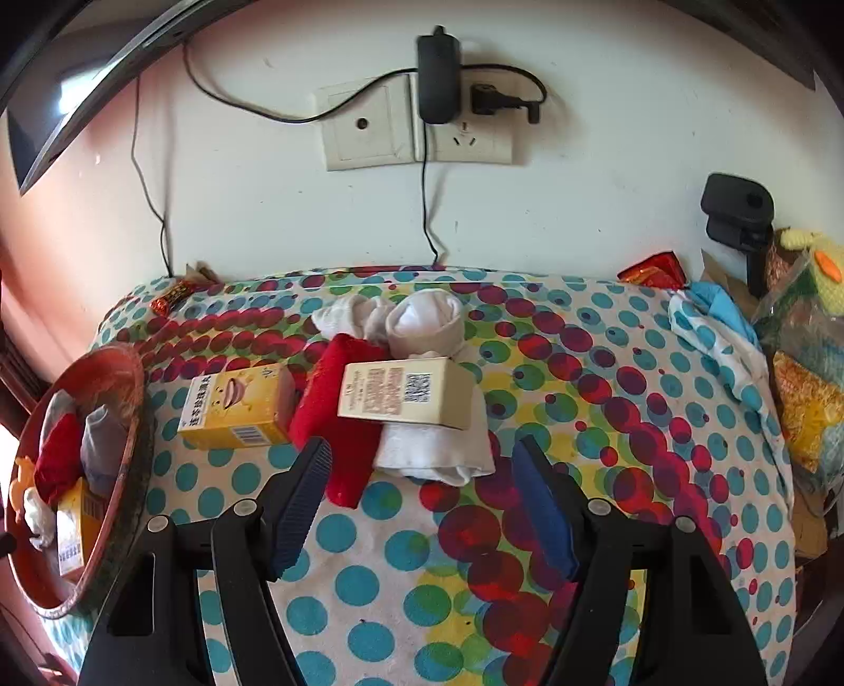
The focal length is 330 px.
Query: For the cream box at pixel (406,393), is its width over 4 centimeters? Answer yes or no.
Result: No.
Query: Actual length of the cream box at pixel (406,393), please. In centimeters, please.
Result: 6.6
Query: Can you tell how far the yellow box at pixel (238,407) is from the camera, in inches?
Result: 7.6
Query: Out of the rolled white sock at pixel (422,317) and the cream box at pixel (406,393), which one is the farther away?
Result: rolled white sock
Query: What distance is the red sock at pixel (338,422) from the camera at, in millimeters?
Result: 169
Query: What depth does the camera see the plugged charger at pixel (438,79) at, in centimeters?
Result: 15.7
